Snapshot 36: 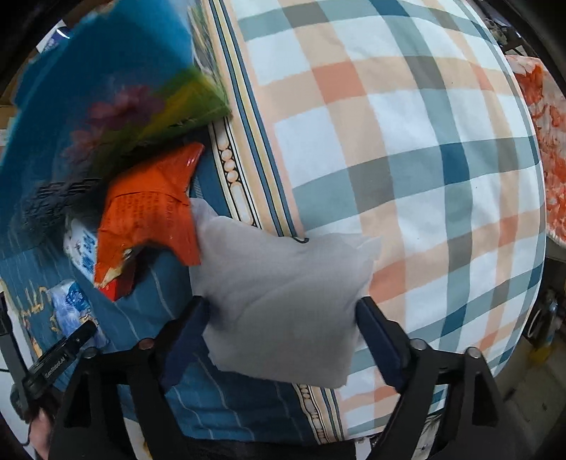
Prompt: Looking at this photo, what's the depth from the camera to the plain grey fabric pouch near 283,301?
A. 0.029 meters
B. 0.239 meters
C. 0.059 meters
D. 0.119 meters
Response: D

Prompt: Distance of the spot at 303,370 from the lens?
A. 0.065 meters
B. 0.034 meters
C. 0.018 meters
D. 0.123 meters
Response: D

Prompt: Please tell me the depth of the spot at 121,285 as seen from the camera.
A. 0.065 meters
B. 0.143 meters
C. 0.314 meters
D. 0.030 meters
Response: B

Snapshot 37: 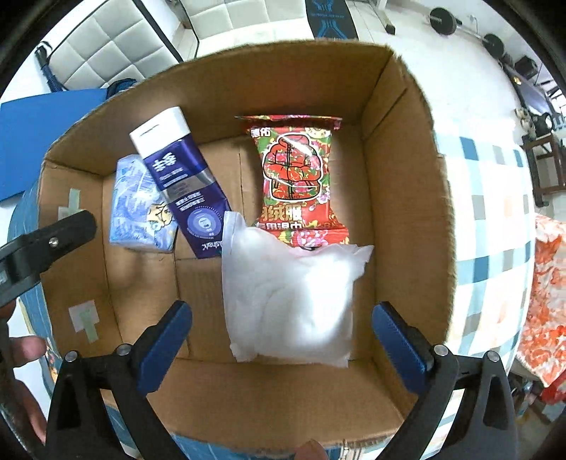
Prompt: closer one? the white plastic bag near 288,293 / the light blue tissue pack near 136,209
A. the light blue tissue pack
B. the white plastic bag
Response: B

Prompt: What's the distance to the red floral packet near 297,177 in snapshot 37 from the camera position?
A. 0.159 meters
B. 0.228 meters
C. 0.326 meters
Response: A

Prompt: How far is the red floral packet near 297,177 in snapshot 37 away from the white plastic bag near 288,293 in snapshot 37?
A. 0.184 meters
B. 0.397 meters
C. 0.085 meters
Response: C

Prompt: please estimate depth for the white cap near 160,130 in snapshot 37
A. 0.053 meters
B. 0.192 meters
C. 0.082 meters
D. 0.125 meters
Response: D

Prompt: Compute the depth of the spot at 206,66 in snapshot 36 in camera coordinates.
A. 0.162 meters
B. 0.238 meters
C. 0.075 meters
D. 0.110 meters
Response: C

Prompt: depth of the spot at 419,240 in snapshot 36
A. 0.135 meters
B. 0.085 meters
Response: A

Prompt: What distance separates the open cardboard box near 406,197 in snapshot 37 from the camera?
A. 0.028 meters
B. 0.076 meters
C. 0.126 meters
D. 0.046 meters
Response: C

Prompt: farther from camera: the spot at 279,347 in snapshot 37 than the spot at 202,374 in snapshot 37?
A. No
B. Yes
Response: A

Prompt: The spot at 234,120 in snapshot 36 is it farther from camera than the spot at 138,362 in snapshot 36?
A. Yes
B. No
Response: A

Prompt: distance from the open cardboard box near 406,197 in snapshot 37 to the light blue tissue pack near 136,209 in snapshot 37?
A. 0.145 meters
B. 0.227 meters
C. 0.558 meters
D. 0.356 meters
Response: B

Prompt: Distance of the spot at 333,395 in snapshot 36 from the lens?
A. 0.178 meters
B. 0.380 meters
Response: A

